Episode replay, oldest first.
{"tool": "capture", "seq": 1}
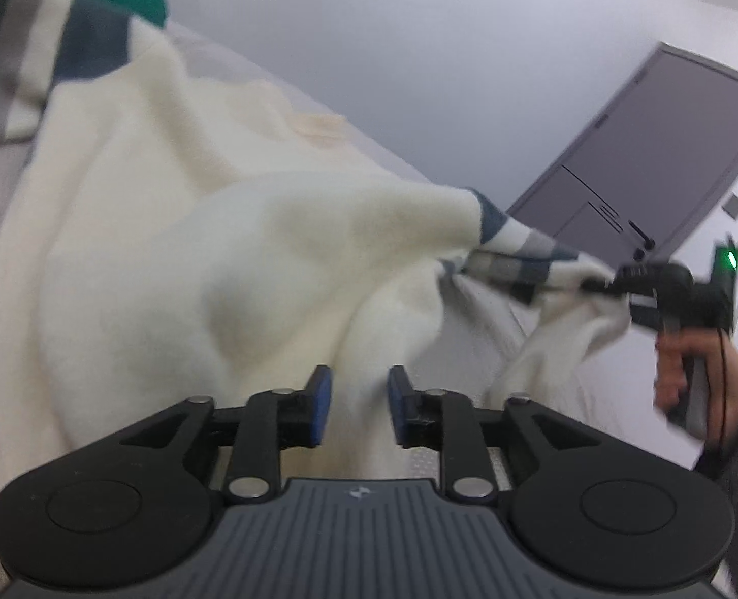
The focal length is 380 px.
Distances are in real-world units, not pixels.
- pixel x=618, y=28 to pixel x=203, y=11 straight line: 2.1 m.
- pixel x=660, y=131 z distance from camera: 1.3 m.
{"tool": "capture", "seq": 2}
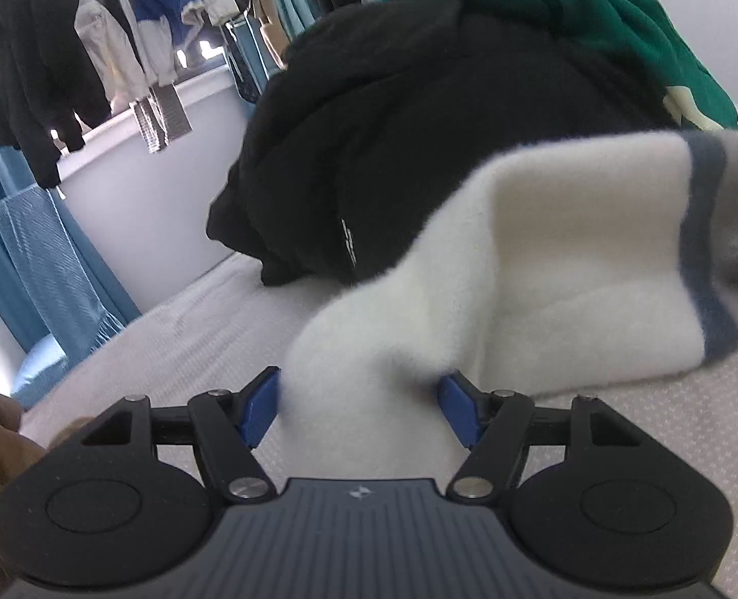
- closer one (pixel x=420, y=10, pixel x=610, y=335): Pixel x=610, y=335.
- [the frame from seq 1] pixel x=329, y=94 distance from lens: 1.5 m.
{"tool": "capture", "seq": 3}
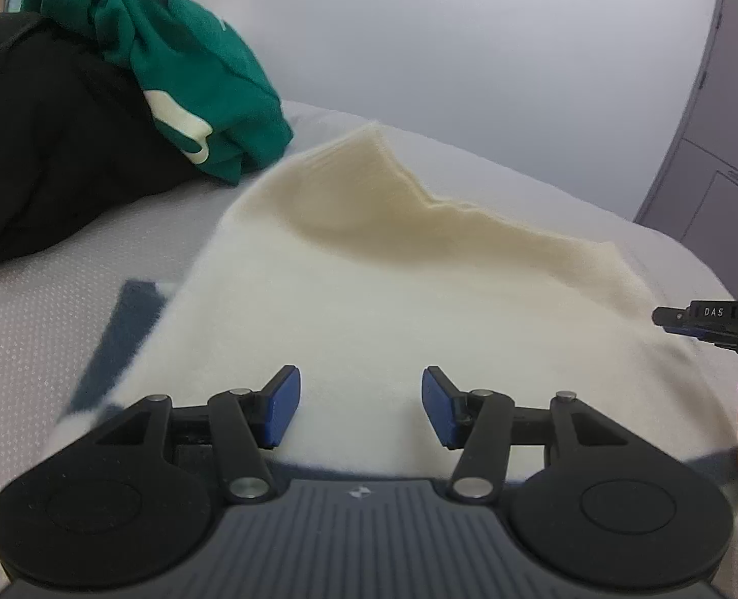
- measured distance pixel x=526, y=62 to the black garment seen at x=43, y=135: 1.7 m.
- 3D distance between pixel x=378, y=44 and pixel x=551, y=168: 1.0 m.
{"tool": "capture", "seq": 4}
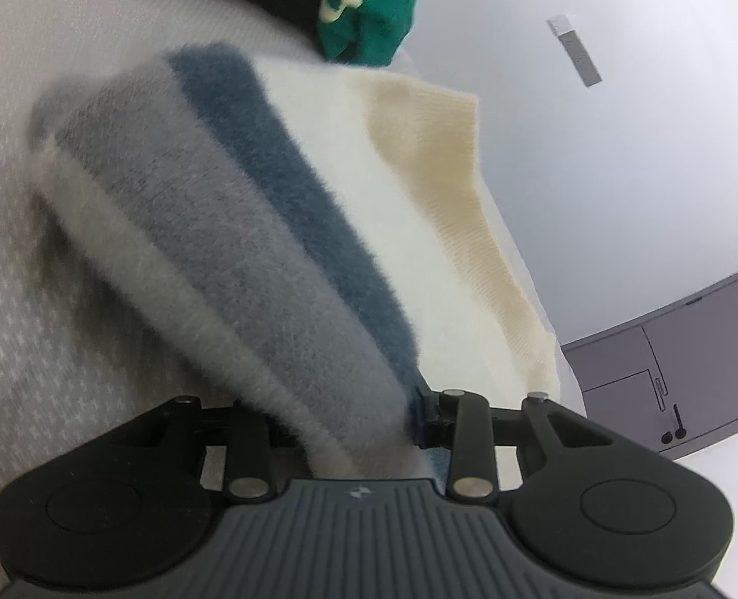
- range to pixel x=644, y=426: 1.3 m.
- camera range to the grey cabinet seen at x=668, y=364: 1.4 m.
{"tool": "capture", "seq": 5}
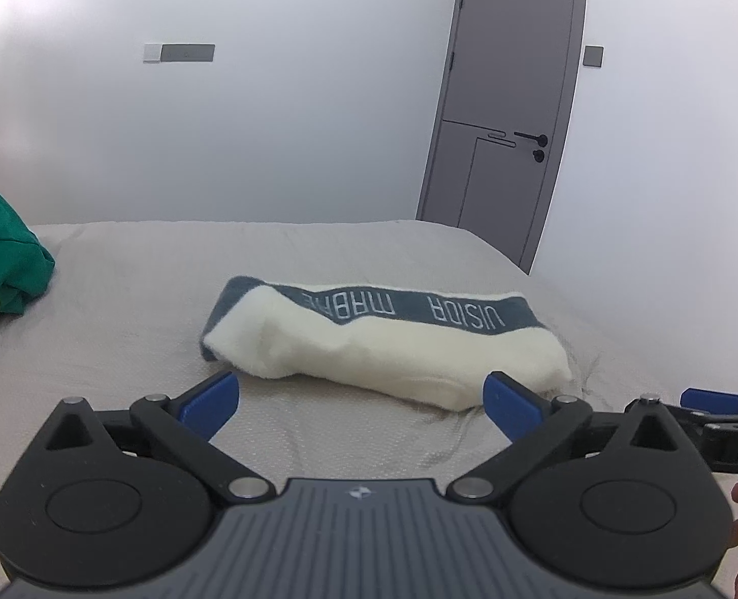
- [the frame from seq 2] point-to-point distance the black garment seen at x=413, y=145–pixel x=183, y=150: 1.7 m.
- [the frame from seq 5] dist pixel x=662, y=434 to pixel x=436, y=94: 2.2 m.
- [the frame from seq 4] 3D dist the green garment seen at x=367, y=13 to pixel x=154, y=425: 0.4 m.
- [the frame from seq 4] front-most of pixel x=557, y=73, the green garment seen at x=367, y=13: The green garment seen at x=367, y=13.
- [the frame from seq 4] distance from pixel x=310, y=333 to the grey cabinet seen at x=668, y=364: 1.9 m.
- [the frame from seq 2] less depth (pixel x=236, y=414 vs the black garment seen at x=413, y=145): Pixel x=236, y=414.
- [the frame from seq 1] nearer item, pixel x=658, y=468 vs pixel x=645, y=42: Pixel x=658, y=468.
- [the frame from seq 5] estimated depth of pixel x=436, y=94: 1.9 m.
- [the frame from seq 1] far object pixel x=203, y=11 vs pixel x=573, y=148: Pixel x=573, y=148.
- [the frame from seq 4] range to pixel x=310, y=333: 0.1 m.
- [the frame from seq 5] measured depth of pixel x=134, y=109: 1.4 m.
